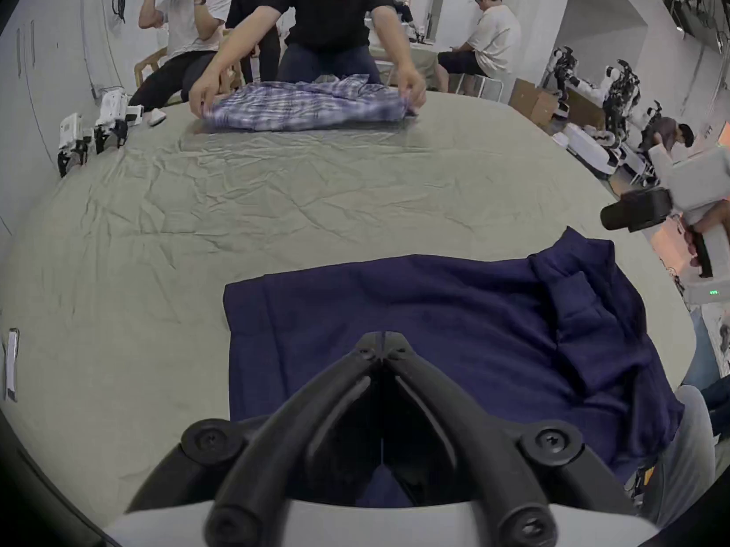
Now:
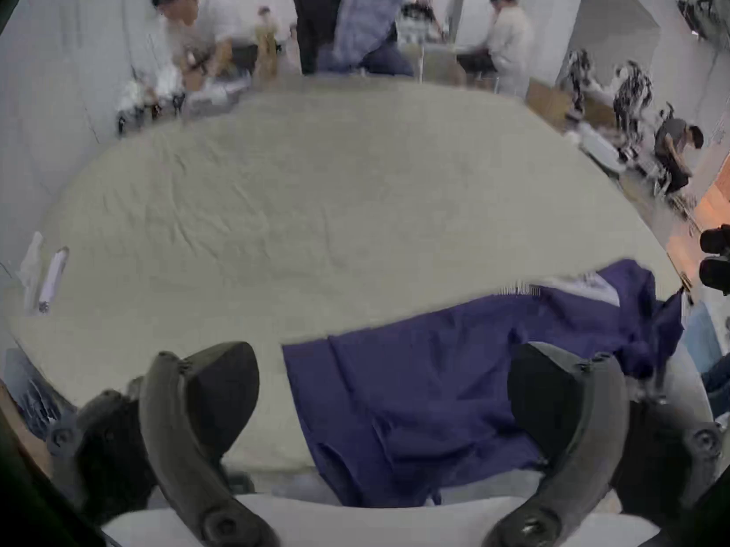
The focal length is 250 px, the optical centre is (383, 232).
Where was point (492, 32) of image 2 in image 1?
[476, 30]
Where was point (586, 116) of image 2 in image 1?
[571, 114]
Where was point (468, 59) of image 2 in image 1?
[451, 58]
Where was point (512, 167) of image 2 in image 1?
[519, 211]
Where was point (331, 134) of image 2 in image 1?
[278, 179]
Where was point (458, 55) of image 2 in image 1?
[439, 54]
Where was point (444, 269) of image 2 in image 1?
hidden
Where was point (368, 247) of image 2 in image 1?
hidden
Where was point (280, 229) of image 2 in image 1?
[206, 356]
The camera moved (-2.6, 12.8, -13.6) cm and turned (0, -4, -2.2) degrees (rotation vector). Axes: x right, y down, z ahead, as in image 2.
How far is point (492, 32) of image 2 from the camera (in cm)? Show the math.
Match in image 1: (476, 30)
Lens distortion: too large to triangulate
Depth ≈ 147.1 cm
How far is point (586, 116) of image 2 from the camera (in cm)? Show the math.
Match in image 1: (571, 114)
Lens distortion: too large to triangulate
Depth ≈ 291.3 cm
